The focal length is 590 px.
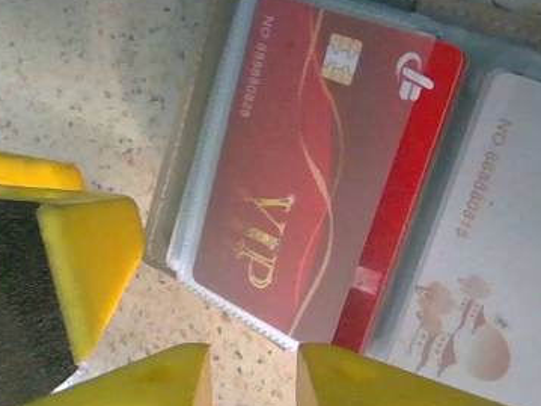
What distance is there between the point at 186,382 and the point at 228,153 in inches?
3.73

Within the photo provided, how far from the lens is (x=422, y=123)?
0.13 m

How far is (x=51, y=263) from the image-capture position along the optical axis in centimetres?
11.6

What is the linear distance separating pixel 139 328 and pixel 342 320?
0.313 feet

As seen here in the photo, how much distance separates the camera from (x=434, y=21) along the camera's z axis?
5.13 inches

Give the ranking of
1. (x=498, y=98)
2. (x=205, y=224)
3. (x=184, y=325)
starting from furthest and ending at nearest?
(x=184, y=325) → (x=205, y=224) → (x=498, y=98)

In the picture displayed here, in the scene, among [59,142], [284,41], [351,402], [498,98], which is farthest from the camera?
[59,142]

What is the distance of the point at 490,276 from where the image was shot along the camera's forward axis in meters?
0.13

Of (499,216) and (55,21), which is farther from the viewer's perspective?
(55,21)

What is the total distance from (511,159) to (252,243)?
72 mm

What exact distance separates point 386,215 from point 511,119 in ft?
0.12

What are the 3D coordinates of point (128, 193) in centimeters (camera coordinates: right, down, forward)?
(-5.2, -0.3, 21.3)

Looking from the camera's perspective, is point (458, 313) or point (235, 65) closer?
point (458, 313)

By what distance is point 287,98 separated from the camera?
0.15 meters

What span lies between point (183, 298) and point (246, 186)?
6.0 centimetres

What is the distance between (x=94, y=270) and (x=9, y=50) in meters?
0.16

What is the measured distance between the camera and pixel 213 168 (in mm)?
169

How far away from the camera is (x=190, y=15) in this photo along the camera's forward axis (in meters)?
0.18

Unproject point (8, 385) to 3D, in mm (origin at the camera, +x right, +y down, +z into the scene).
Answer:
(-51, 35, 115)

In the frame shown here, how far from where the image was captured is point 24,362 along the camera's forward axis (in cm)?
11.6

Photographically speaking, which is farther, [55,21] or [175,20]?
[55,21]

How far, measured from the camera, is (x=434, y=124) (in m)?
0.13

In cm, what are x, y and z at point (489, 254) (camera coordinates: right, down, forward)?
(4.7, 1.1, 13.0)
